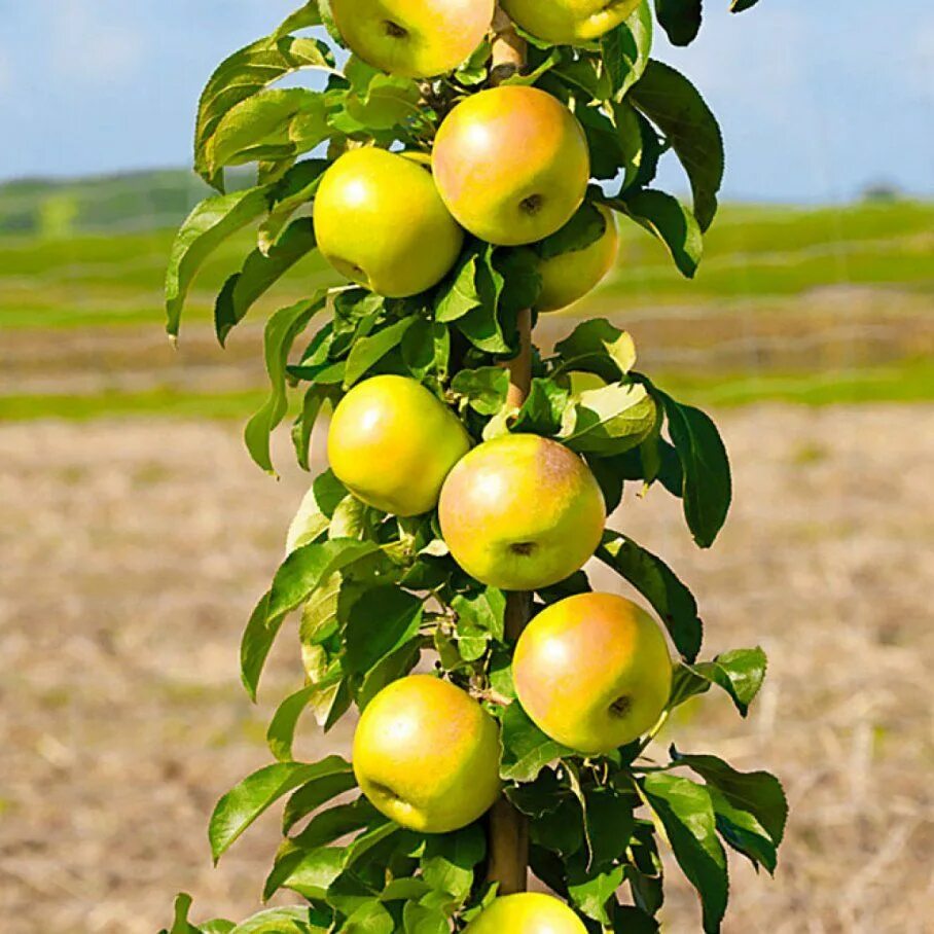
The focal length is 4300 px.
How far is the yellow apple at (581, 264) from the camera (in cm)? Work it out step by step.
Edge pixels: (617, 225), (536, 308)
True size ~ 5.6 cm
Size in pixels = sqrt((617 - 536)**2 + (308 - 225)**2) = 116 px
Distance from the camera = focal length * true size / size in pixels = 4300 * 5.6 / 116 = 207.6 cm
